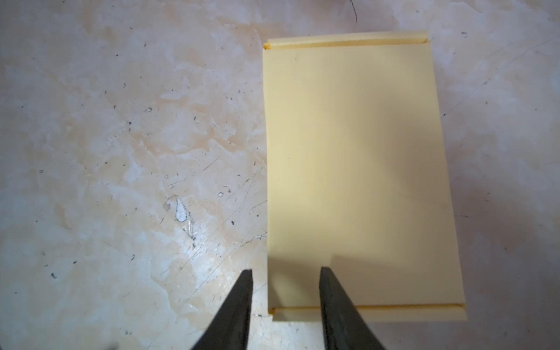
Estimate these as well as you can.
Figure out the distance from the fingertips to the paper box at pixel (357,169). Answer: 6.8 centimeters
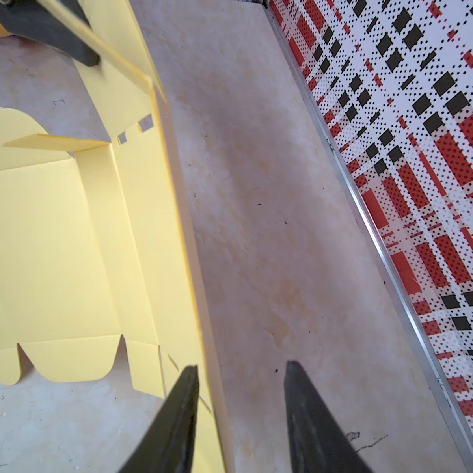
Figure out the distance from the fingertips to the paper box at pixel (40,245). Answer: 18.5 centimeters
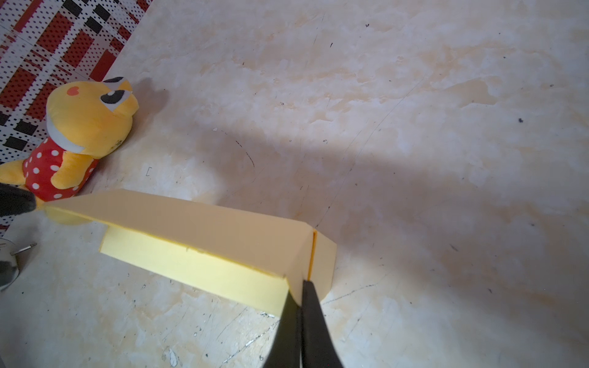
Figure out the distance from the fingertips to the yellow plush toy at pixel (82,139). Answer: 34.6 centimeters
